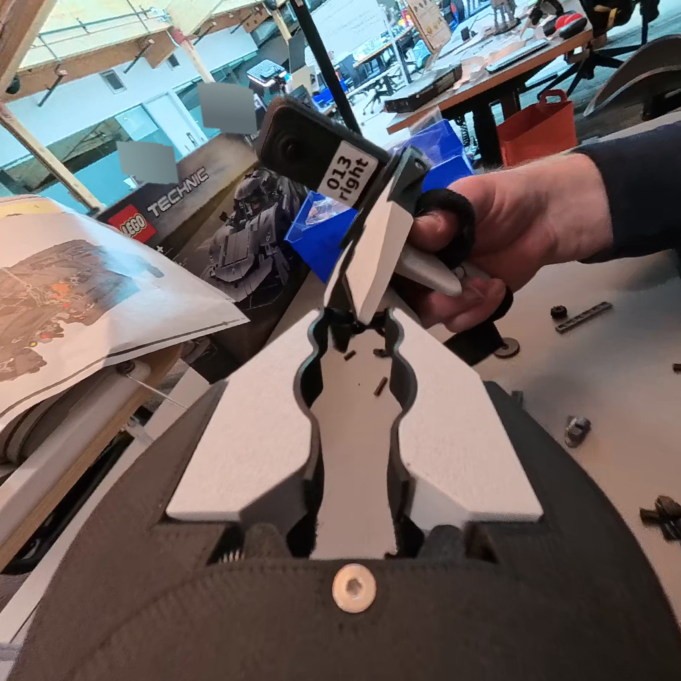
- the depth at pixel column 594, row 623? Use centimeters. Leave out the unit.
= 4.6
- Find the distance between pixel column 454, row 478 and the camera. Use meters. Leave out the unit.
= 0.067
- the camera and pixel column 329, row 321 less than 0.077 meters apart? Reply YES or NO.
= NO
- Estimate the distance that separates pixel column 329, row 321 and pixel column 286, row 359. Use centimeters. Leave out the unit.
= 4.4
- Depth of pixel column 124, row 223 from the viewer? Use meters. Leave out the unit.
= 0.423
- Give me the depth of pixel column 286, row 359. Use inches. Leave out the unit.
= 4.0
